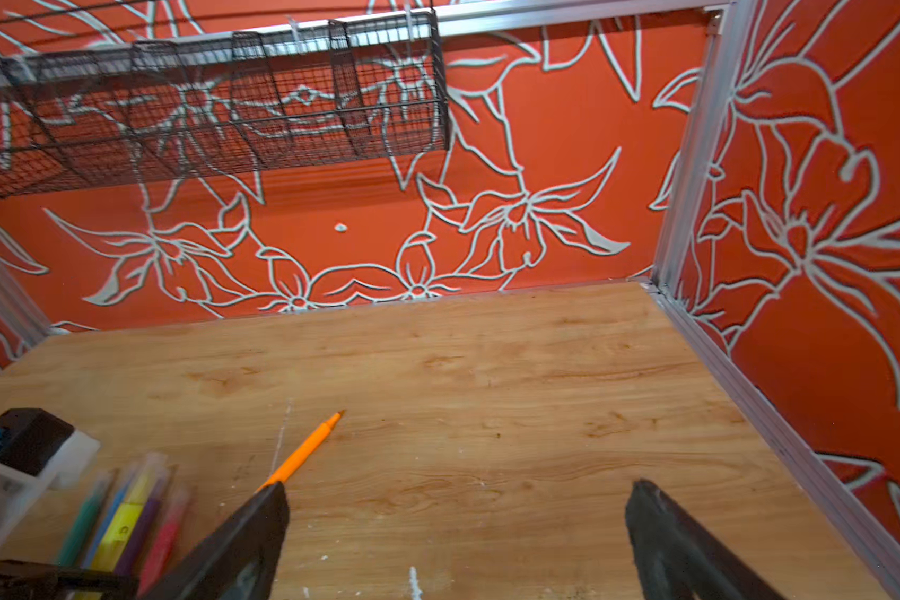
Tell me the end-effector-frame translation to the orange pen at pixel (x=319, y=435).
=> Left: 16.4 centimeters, down: 24.7 centimeters, forward: 25.4 centimeters.
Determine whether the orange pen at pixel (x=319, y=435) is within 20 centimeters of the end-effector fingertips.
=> No.
